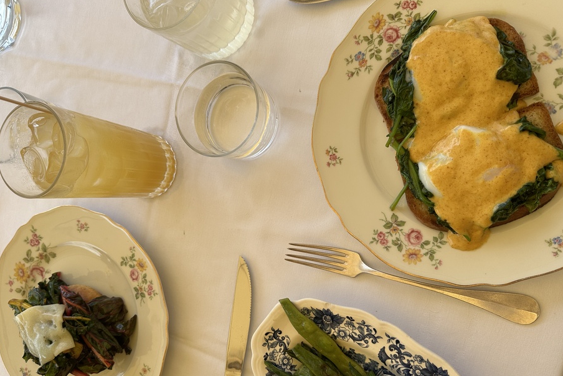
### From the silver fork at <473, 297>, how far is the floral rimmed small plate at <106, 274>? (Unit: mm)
282 millimetres.

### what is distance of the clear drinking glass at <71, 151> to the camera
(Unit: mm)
393 millimetres.

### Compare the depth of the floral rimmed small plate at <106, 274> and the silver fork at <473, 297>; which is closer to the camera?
The silver fork.

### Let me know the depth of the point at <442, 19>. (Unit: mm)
386 millimetres.

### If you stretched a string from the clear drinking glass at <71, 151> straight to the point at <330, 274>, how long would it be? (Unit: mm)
199 millimetres.

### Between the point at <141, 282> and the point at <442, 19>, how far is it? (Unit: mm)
289 millimetres.

